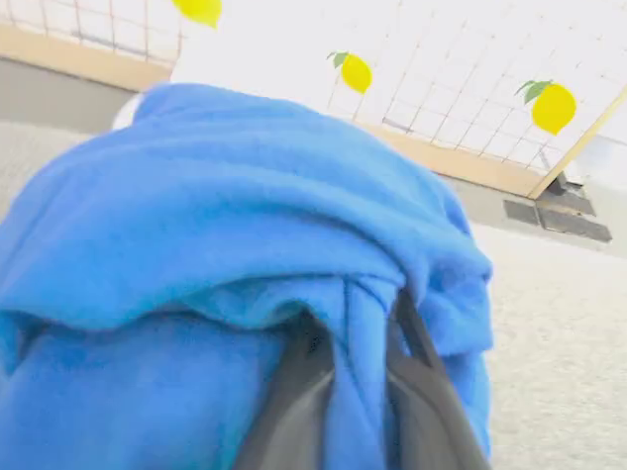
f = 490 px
Operator: If I'm looking through this camera, how far away is the surface at (x=62, y=0)?
Robot: approximately 28.3 inches
Operator: Seen from the camera, which is farther off, the surface at (x=576, y=436) or the surface at (x=498, y=16)?
Robot: the surface at (x=498, y=16)
Operator: Would the surface at (x=292, y=278) be more than 8 inches from the camera in this shot? Return a boolean.
Robot: false
Operator: How far is the surface at (x=572, y=301) from where the picture was taken?
Robot: approximately 12.7 inches
Operator: Please give distance of the surface at (x=360, y=312) from the surface at (x=292, y=278).
Robot: approximately 0.6 inches
Operator: The surface at (x=541, y=304) further away than the surface at (x=360, y=312)? Return a boolean.
Robot: true
